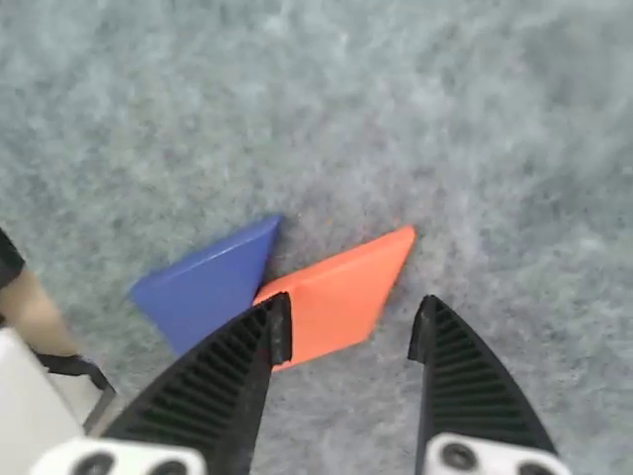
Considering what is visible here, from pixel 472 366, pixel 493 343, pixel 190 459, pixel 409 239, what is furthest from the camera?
pixel 493 343

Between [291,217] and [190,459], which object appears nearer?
[190,459]

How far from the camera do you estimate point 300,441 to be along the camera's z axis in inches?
6.47

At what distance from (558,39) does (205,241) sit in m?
0.102

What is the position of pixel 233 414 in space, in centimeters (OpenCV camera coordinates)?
(-1.8, 3.4, 8.5)

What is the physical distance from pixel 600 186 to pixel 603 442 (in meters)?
0.098

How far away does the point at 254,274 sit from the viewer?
12.3cm

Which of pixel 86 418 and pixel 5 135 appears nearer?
pixel 5 135

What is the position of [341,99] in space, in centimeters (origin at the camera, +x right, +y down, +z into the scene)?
(0.4, -3.4, 10.8)

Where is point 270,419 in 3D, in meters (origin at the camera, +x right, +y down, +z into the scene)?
(-0.020, 0.065, 0.160)

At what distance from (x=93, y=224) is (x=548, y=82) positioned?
0.125 metres

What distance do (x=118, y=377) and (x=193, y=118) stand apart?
96 mm

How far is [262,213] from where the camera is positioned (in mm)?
123

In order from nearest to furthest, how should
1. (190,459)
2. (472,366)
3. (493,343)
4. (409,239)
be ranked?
(190,459) < (472,366) < (409,239) < (493,343)

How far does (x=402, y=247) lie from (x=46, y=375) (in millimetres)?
112

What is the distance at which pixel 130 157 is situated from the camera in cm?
11.8

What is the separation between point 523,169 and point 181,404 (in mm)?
96

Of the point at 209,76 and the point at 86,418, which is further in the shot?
the point at 86,418

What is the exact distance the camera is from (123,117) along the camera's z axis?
113 millimetres

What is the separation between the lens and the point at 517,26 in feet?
0.325

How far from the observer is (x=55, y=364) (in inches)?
5.99

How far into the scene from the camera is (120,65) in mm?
108

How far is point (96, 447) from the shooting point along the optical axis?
7.2 centimetres
